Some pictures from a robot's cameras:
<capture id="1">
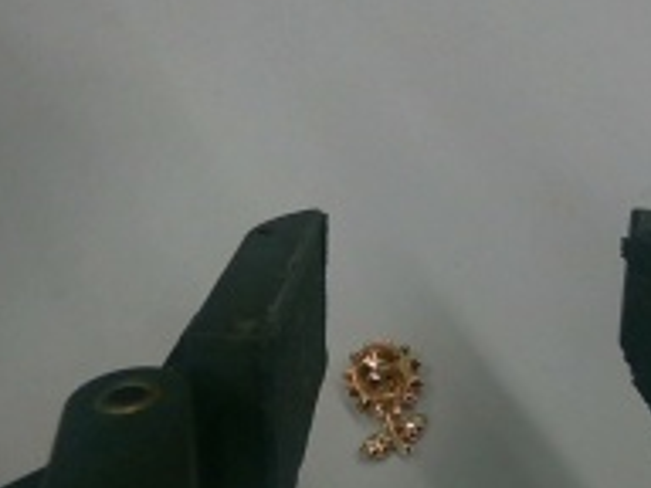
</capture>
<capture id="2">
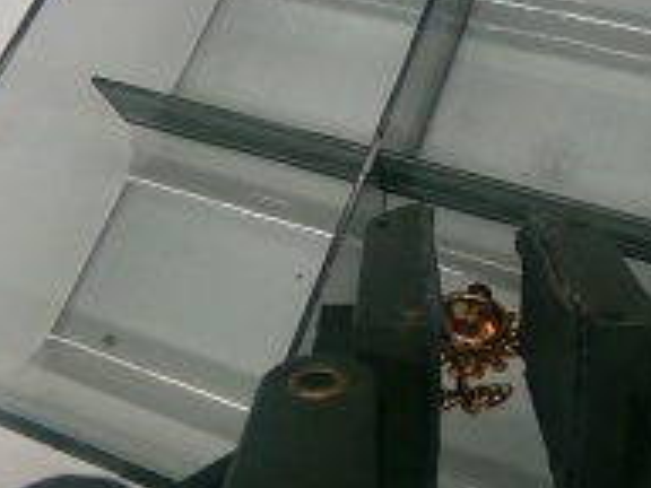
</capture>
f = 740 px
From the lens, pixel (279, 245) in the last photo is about 15.3 centimeters away.
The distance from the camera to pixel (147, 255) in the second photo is 16.0 centimeters.
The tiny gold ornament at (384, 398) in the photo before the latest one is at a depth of 14.0 centimeters.
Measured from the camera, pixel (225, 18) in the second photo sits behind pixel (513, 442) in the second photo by 4.9 centimeters.
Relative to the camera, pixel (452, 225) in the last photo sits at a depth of 14.4 centimeters.
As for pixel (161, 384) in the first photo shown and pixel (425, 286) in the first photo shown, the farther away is pixel (425, 286) in the first photo shown.
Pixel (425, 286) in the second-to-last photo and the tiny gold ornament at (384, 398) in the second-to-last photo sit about 2.5 centimeters from each other.
